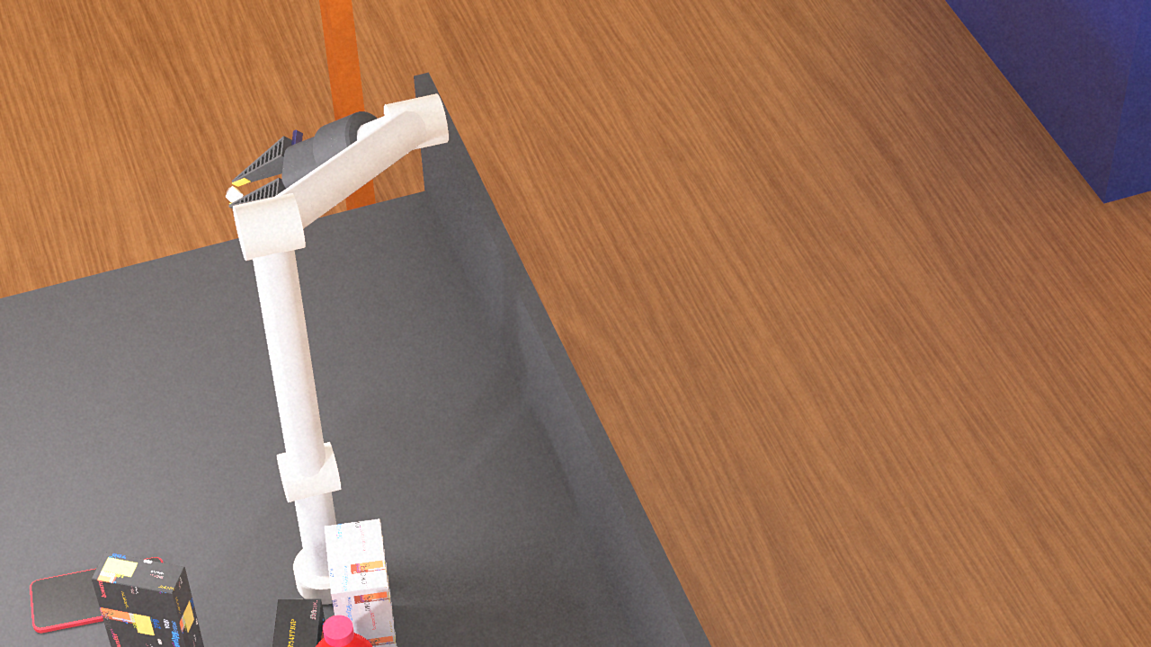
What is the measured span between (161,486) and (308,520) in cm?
28.8

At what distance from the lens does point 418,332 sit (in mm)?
2755

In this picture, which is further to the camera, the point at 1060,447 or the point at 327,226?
the point at 1060,447

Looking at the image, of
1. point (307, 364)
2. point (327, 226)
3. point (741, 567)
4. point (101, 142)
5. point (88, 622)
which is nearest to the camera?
point (307, 364)

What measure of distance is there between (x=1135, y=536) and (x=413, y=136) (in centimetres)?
147.0

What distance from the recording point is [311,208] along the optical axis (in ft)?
6.933

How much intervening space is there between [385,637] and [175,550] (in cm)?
31.3

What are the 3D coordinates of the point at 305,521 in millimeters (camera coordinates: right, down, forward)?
(-289, 212, 2383)

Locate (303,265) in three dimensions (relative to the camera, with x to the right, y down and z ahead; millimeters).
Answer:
(-347, -74, 2843)

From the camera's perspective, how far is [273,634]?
7.831 ft

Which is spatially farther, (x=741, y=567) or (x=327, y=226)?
(x=741, y=567)

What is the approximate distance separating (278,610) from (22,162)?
1.740 meters

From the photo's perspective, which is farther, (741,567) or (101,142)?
(101,142)

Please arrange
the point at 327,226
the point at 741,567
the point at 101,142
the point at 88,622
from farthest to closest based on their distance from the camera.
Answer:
the point at 101,142
the point at 741,567
the point at 327,226
the point at 88,622

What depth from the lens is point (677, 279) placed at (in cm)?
366.7

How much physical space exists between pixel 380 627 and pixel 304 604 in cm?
11.8

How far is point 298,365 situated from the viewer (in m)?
2.200

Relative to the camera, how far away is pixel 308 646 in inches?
93.47

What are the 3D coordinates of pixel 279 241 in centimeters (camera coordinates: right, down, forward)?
(-27.4, -7.6, 206.2)

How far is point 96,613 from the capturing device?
245.3 centimetres

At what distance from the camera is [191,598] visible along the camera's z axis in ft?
7.561

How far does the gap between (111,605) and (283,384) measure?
0.303 metres

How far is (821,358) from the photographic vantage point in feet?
11.596
